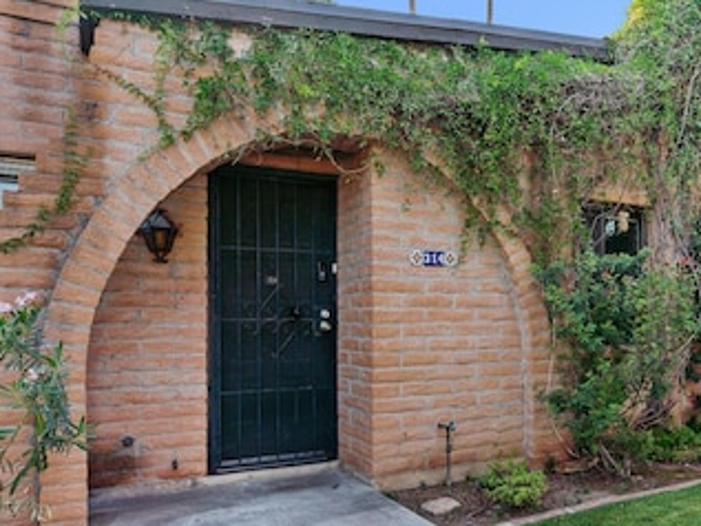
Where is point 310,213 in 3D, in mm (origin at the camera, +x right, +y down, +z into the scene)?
(-315, -456, 6158)

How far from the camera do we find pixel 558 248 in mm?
5775

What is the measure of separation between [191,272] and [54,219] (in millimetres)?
1204

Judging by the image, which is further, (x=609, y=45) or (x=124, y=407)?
(x=609, y=45)

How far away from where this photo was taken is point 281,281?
607 centimetres

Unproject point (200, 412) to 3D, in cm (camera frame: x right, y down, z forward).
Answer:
(-122, 129, 567)

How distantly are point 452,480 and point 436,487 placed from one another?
0.18 metres

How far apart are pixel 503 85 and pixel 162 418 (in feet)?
13.4

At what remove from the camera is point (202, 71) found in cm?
513

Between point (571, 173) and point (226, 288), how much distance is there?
3390mm

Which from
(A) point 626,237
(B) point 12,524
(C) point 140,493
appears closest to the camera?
(B) point 12,524

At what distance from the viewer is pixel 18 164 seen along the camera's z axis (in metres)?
5.31

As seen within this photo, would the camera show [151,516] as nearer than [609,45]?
Yes

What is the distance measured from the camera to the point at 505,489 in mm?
4600

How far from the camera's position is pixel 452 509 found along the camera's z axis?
4676 mm

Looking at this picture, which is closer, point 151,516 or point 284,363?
point 151,516

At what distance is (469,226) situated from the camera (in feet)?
18.6

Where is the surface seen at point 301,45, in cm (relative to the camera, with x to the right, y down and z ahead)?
(-32, -168, 519)

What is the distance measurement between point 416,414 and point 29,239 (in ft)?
10.1

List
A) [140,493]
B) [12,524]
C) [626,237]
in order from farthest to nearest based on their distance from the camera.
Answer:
[626,237]
[140,493]
[12,524]

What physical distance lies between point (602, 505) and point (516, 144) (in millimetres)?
3228

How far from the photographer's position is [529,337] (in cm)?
571

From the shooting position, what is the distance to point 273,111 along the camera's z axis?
5196 millimetres
